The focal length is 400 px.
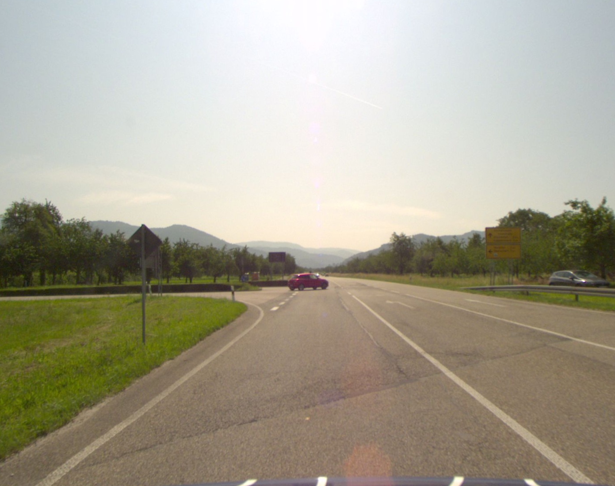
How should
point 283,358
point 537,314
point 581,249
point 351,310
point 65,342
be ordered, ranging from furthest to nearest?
1. point 581,249
2. point 351,310
3. point 537,314
4. point 65,342
5. point 283,358

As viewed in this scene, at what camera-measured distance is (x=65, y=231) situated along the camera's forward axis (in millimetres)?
78022

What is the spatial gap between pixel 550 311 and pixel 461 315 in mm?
3886

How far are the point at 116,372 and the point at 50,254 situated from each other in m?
63.7

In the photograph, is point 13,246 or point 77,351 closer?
point 77,351

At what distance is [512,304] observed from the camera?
18.3 meters

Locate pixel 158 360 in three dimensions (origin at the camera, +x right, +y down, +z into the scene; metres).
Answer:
(-2.87, 2.29, 7.78)

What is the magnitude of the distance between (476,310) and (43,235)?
68.7m

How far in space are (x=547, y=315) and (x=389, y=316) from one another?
553cm

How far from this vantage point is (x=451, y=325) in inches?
458

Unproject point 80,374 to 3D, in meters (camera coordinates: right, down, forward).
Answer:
(-3.97, 2.33, 7.08)

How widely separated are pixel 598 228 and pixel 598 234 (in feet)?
8.13

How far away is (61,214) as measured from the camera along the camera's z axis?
76.1m

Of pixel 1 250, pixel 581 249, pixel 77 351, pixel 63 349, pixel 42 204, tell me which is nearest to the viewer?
pixel 77 351

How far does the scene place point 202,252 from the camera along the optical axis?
77857 millimetres

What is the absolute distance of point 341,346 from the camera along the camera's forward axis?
8.74m

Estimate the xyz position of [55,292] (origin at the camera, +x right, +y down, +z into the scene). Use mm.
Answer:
(-22719, 4634, 37208)

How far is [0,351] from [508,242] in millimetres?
26849

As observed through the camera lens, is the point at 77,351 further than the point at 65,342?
No

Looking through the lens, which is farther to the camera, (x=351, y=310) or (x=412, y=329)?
(x=351, y=310)

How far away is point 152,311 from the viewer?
21055 millimetres

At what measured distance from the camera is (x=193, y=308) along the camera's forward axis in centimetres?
1923

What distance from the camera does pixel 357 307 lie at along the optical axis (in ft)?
62.0
